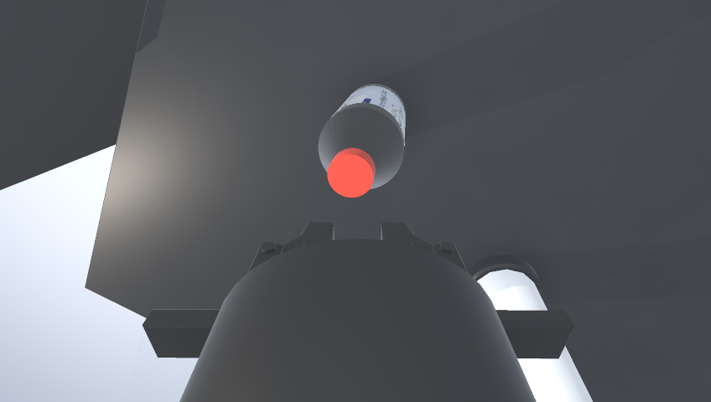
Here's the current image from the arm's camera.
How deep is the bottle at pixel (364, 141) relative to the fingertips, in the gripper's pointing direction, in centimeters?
11.3 centimeters
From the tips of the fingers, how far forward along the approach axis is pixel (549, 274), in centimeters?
21.4 centimeters
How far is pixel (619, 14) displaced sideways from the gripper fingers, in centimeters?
Right 22.9 centimeters
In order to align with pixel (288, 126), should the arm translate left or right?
Left
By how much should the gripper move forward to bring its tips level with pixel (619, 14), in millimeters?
234 millimeters
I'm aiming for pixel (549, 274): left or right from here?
Right
